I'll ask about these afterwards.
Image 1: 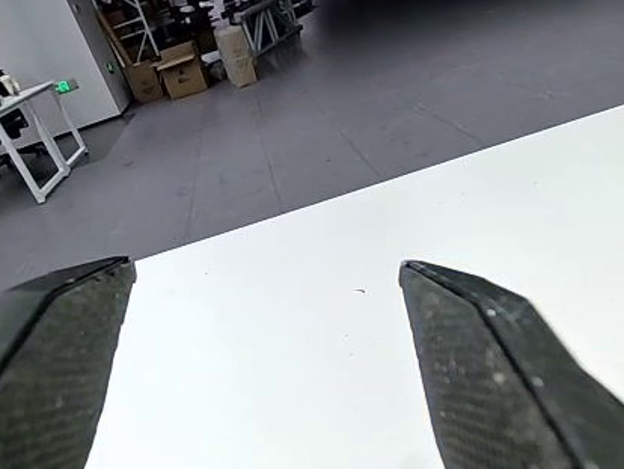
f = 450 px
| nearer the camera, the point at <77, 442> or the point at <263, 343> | the point at <77, 442> |
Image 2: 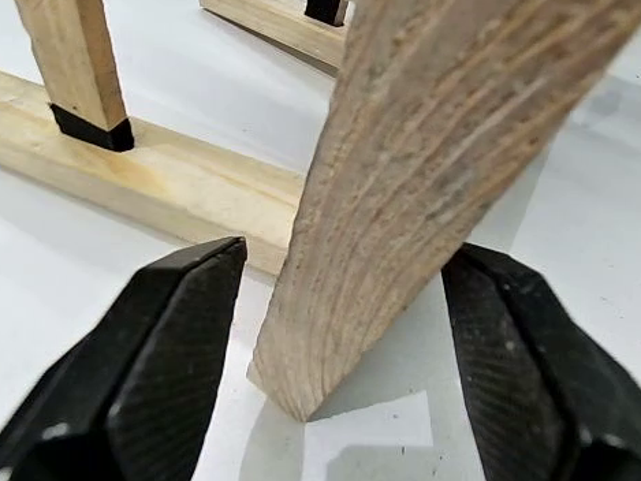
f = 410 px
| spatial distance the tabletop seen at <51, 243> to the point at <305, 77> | 182 millimetres |
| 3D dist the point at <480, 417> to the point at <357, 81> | 64 millimetres |
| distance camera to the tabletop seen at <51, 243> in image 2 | 172 millimetres |
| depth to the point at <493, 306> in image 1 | 70 millimetres |
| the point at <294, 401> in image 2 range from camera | 131 millimetres |
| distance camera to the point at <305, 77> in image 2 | 279 millimetres |
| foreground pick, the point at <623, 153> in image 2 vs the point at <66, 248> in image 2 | the point at <66, 248> in image 2 |
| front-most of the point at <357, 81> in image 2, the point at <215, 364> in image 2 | the point at <357, 81> in image 2 |
